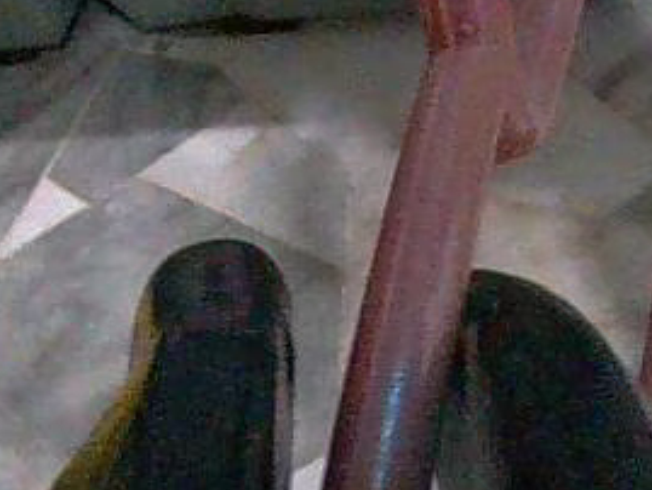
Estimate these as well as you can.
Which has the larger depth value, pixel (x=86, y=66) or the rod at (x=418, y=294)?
Pixel (x=86, y=66).
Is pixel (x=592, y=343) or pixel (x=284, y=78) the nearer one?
Pixel (x=592, y=343).
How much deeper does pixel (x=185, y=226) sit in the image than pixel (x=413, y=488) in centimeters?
97.9 cm.
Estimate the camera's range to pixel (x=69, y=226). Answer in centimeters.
112.7 cm.
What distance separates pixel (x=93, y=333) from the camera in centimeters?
102.1 cm.
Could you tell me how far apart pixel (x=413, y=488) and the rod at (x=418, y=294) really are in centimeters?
1.5 cm.
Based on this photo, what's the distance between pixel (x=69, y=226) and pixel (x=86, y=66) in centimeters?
26.7 cm.
